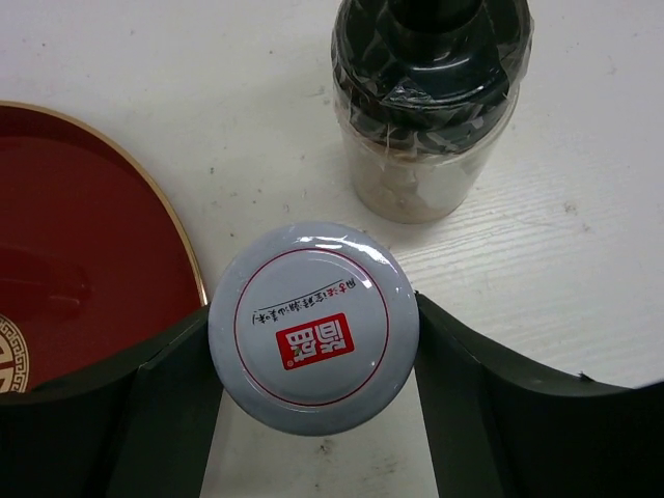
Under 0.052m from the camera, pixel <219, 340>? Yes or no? no
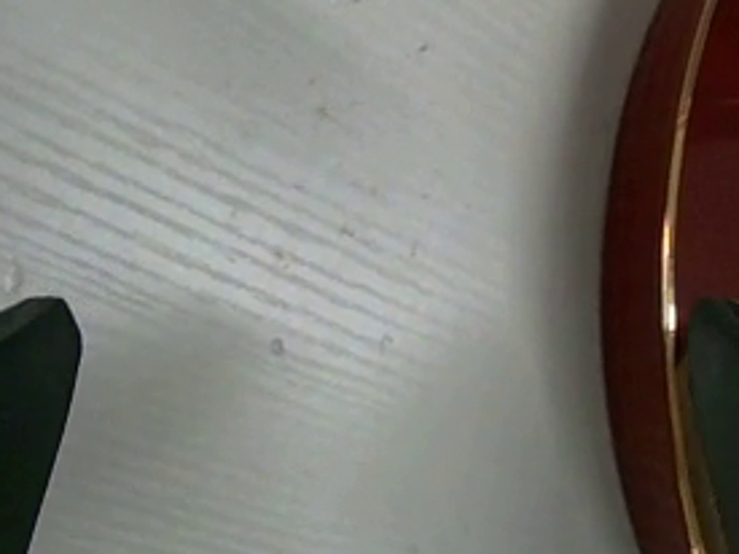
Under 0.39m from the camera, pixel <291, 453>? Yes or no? yes
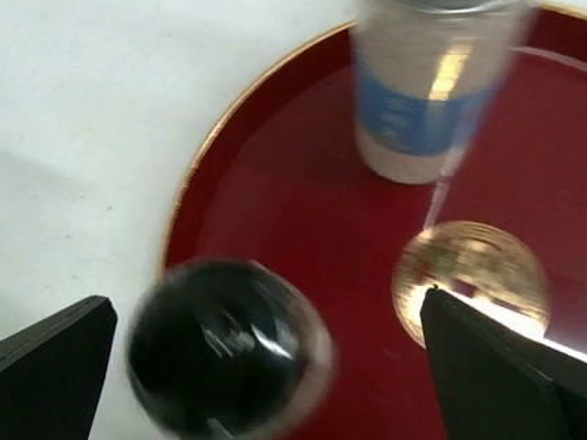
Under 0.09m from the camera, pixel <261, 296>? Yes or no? no
